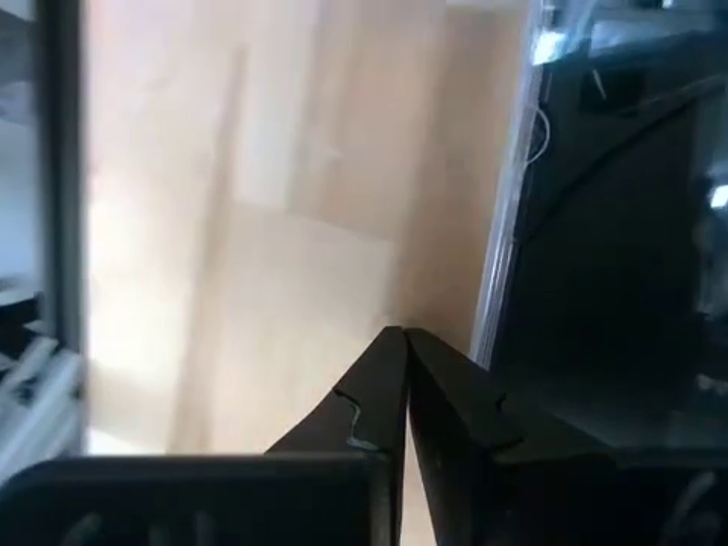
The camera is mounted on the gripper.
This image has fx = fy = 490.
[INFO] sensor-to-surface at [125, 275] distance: 130 mm
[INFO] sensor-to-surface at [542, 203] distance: 105 mm
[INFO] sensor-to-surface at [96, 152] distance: 122 mm
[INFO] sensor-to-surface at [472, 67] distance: 96 mm
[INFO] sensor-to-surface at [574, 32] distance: 97 mm
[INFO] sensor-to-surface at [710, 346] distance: 103 mm
